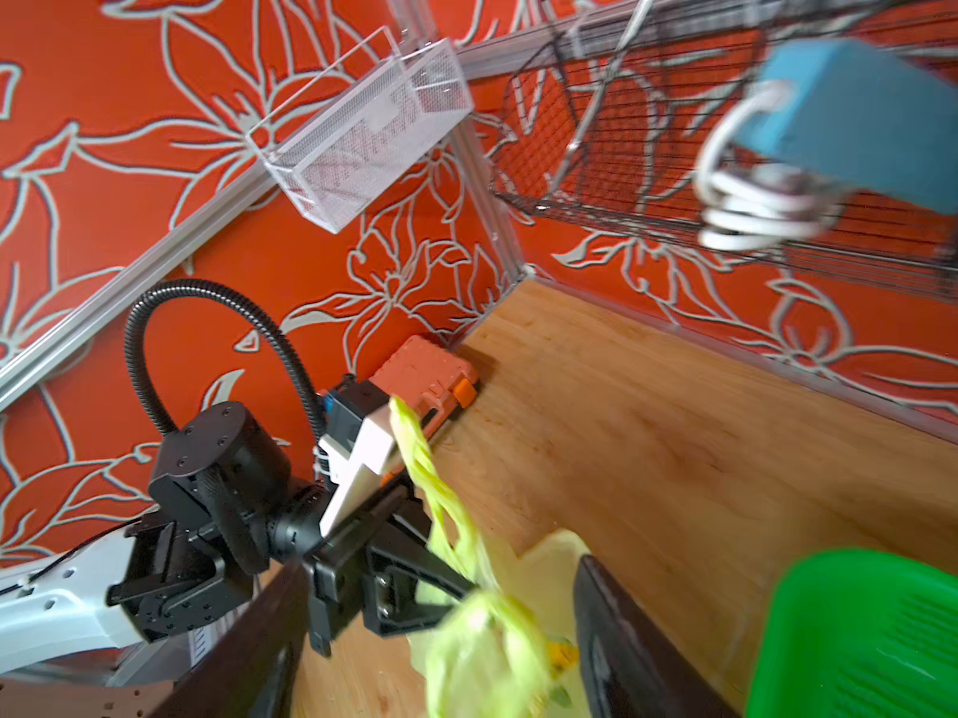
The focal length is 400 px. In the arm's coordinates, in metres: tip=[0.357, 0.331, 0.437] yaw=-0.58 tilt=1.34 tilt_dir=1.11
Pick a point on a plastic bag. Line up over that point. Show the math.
Plastic bag: pixel (497, 662)
Where the gripper would land: (524, 649)
Offset right in the image ≈ -0.013 m
Offset up in the image ≈ 0.000 m
Image right, in the arm's axes = (cos(yaw), sin(yaw)) = (cos(-0.58), sin(-0.58)) = (0.836, -0.548)
Image up, in the arm's axes = (-sin(yaw), cos(yaw)) = (0.548, 0.836)
Move = offset right × image right + offset up × image up = -0.013 × (0.836, -0.548) + 0.000 × (0.548, 0.836) = (-0.011, 0.007) m
Target = tip + move = (0.357, 0.331) + (-0.011, 0.007) = (0.346, 0.338) m
Length of the move = √((-0.011)² + 0.007²) = 0.013 m
Lined up before moving (within 0.02 m)? 0.013 < 0.02, so yes
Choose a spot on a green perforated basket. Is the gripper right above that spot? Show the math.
Green perforated basket: pixel (888, 636)
Where the gripper would land: (524, 649)
Offset right in the image ≈ 0.197 m
Offset up in the image ≈ 0.064 m
Image right, in the arm's axes = (cos(yaw), sin(yaw)) = (cos(-0.58), sin(-0.58)) = (0.836, -0.548)
Image up, in the arm's axes = (-sin(yaw), cos(yaw)) = (0.548, 0.836)
Move = offset right × image right + offset up × image up = 0.197 × (0.836, -0.548) + 0.064 × (0.548, 0.836) = (0.200, -0.054) m
Target = tip + move = (0.357, 0.331) + (0.200, -0.054) = (0.557, 0.277) m
Length of the move = √(0.200² + (-0.054)²) = 0.207 m
Lined up (within 0.02 m)? 0.207 ≥ 0.02, so no
